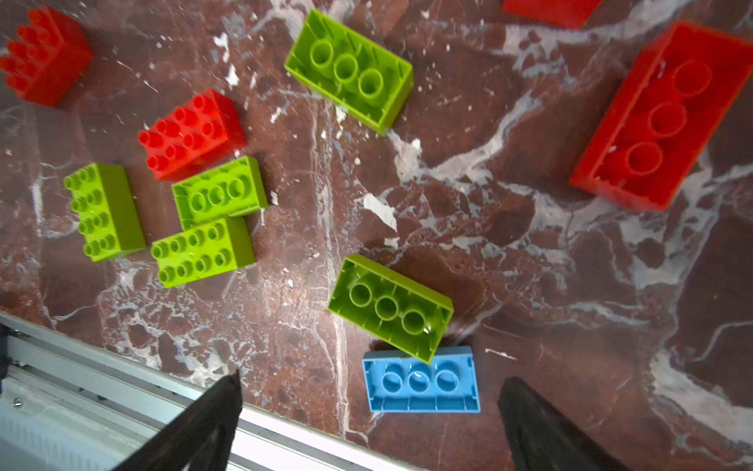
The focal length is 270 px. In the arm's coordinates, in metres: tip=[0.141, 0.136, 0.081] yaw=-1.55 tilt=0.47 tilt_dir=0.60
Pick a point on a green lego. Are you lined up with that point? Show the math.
Green lego: at (390, 305)
Where the gripper would land: (390, 324)
Offset right in the picture ≈ -0.001 m
Offset up in the picture ≈ 0.008 m
Picture right, in the arm's axes = (cos(yaw), sin(yaw)) = (cos(-1.55), sin(-1.55)) = (0.021, -1.000)
Picture up, in the arm's axes = (-sin(yaw), cos(yaw)) = (1.000, 0.021)
Move = offset right * picture right + offset up * picture up = -0.001 * (0.021, -1.000) + 0.008 * (1.000, 0.021) = (0.008, 0.001) m
Target = tip + move = (0.141, 0.136) + (0.008, 0.001) = (0.149, 0.137) m
Length of the move = sqrt(0.008^2 + 0.001^2) = 0.008 m
Lined up (within 0.02 m)? 0.008 < 0.02, so yes
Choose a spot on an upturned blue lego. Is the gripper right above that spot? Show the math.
Upturned blue lego: at (421, 380)
Where the gripper would land: (390, 324)
Offset right in the picture ≈ 0.016 m
Offset up in the picture ≈ -0.035 m
Picture right, in the arm's axes = (cos(yaw), sin(yaw)) = (cos(-1.55), sin(-1.55)) = (0.021, -1.000)
Picture up, in the arm's axes = (-sin(yaw), cos(yaw)) = (1.000, 0.021)
Move = offset right * picture right + offset up * picture up = 0.016 * (0.021, -1.000) + (-0.035) * (1.000, 0.021) = (-0.035, -0.017) m
Target = tip + move = (0.141, 0.136) + (-0.035, -0.017) = (0.106, 0.119) m
Length of the move = sqrt((-0.035)^2 + (-0.017)^2) = 0.039 m
Lined up (within 0.02 m)? 0.039 >= 0.02, so no
